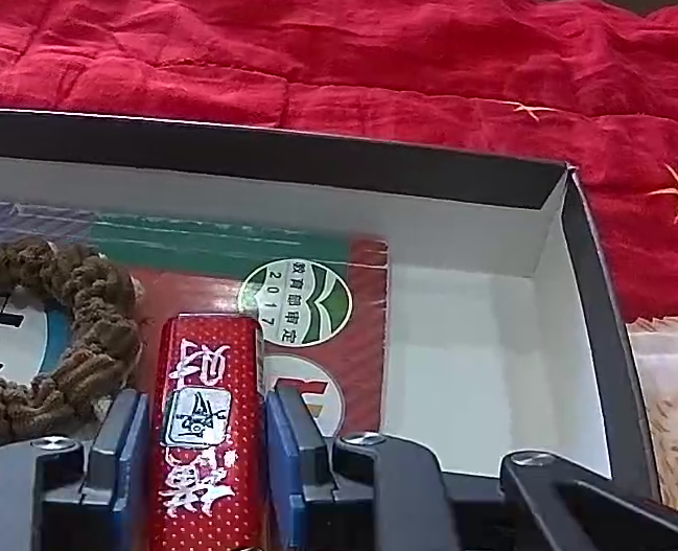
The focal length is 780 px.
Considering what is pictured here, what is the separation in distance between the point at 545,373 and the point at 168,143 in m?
0.118

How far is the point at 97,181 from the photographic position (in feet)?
0.699

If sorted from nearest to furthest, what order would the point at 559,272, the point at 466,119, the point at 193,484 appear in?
the point at 193,484 → the point at 559,272 → the point at 466,119

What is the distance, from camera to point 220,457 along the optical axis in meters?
0.146

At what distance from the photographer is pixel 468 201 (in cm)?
21.2

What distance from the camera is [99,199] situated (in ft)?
0.708

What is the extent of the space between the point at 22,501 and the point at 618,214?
22.0cm

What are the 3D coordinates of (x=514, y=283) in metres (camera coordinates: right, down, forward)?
(0.049, 0.003, 0.214)

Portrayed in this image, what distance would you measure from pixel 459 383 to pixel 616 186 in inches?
4.42

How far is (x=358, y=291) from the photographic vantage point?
0.207 m

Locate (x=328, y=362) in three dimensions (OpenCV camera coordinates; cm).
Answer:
(-0.2, 2.1, 19.0)

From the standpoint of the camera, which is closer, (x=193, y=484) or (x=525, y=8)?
(x=193, y=484)

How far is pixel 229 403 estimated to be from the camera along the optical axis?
15.5 cm

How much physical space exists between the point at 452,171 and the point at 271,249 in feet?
0.177

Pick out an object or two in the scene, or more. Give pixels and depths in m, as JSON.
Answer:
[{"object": "red lighter", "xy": [208, 450], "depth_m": 0.146}]

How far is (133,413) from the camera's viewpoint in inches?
4.65

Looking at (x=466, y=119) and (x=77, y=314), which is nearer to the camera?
(x=77, y=314)

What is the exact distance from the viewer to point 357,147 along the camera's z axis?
207 mm
